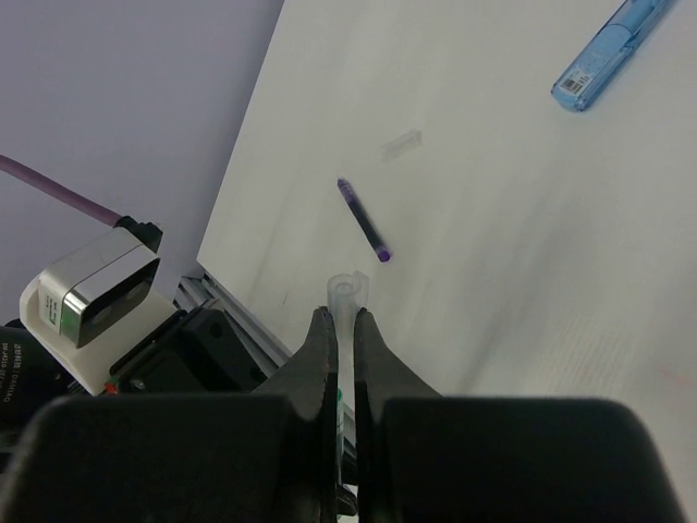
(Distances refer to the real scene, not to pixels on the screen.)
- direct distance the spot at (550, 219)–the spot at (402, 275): 12 centimeters
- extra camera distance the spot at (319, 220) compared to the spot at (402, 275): 10 centimeters
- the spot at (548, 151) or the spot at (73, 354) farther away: the spot at (548, 151)
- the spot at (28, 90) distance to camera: 53 centimeters
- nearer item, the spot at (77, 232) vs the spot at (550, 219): the spot at (550, 219)
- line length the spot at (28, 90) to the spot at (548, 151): 60 centimeters
